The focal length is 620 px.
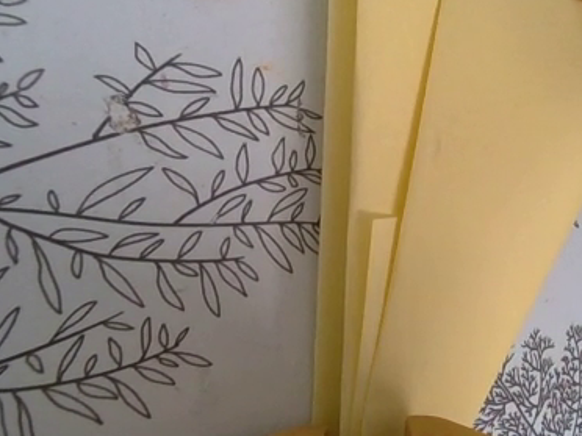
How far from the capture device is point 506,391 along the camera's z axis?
0.115m

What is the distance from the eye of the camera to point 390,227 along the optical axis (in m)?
0.091

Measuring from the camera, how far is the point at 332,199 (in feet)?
0.295

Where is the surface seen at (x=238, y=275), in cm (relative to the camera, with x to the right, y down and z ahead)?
(-0.7, 0.8, 8.6)

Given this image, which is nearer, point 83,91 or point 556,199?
point 83,91

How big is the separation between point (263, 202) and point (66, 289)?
0.028 m

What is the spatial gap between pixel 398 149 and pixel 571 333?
6.4 centimetres

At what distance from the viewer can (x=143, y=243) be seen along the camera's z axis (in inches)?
3.13

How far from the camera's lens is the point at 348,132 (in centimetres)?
8.8

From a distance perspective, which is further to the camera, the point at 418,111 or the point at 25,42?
the point at 418,111

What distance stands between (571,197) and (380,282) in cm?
4.8

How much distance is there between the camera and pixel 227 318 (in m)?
0.086

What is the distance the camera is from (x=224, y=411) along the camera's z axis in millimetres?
87

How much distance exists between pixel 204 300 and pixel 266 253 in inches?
0.43

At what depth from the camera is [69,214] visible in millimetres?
75

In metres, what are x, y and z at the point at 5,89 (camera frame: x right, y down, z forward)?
(-0.031, -0.014, 0.071)

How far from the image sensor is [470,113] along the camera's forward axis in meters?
0.095

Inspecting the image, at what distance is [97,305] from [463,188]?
57mm

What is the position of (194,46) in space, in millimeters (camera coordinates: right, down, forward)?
(-12, -22, 80)

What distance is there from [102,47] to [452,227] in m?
0.057
